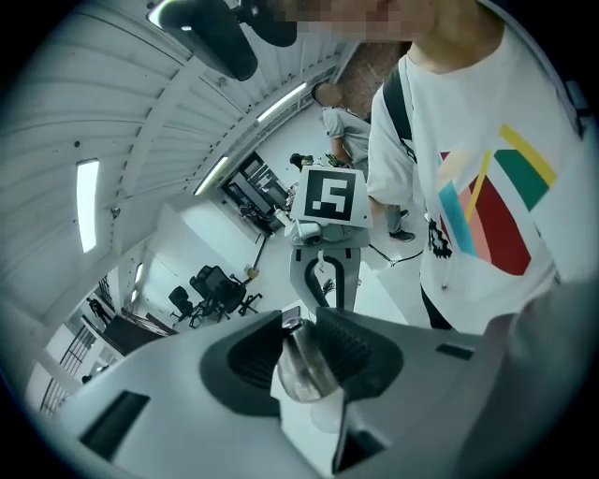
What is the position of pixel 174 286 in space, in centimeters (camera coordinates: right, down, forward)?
(-394.5, 148.5, 349.1)

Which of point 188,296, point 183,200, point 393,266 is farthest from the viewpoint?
point 188,296

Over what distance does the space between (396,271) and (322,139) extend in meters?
4.589

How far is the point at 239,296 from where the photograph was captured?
227.5 cm

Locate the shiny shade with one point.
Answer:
[301, 369]

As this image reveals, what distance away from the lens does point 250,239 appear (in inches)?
185.21

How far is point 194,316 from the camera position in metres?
3.215

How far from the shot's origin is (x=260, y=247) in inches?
198.64

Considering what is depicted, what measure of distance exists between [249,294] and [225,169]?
3952 millimetres

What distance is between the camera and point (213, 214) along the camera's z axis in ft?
12.266

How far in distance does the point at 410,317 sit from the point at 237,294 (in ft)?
8.275

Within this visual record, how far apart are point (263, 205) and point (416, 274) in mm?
5193

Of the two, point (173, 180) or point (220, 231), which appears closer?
point (173, 180)

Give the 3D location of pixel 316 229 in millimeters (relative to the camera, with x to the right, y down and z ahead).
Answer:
(20, -12, 166)

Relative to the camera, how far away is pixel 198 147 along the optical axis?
218.2 centimetres

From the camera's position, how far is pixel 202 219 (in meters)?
3.253

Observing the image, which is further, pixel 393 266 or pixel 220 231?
pixel 220 231

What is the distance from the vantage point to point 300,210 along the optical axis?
6.52 inches
